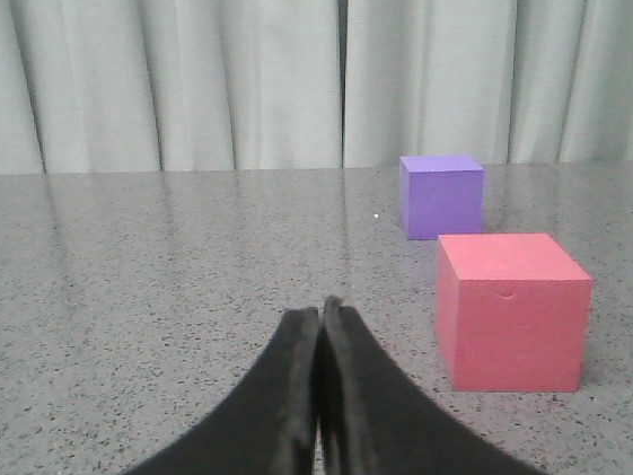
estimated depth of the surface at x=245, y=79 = 66.6 centimetres.
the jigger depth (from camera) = No jigger in view.
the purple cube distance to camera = 45.1 centimetres.
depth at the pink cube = 26.1 centimetres.
